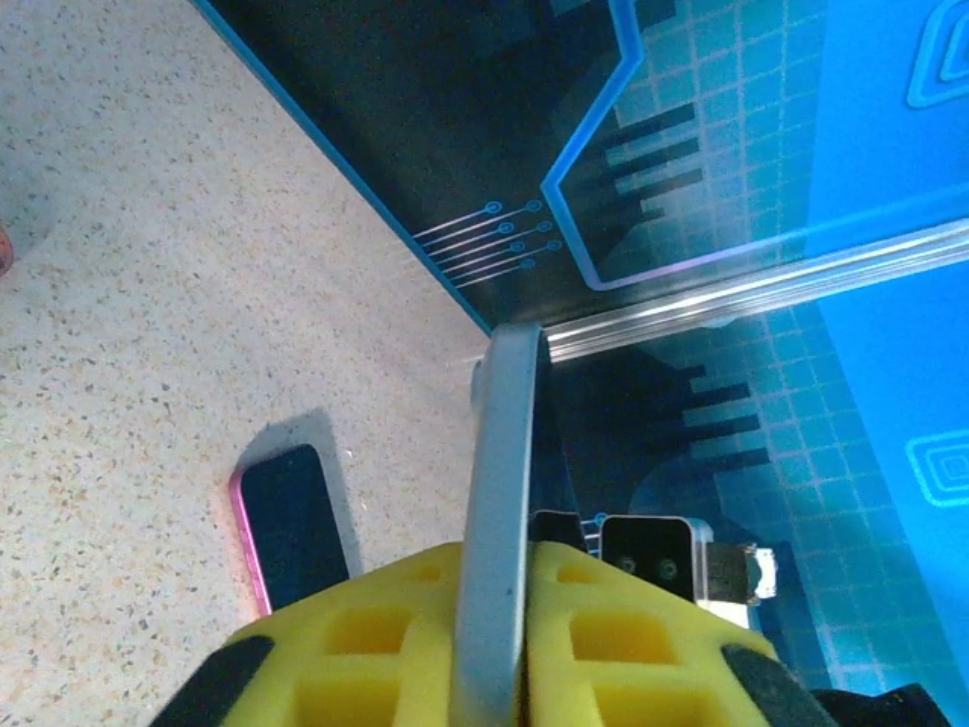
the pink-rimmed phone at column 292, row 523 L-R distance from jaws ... 4.4 inches left
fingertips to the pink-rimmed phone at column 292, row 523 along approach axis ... 7.2 inches
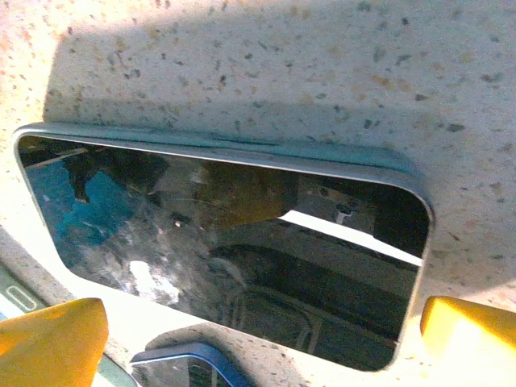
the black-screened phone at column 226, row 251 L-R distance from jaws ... 0.5 inches left
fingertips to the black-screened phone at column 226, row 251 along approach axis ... 0.7 inches
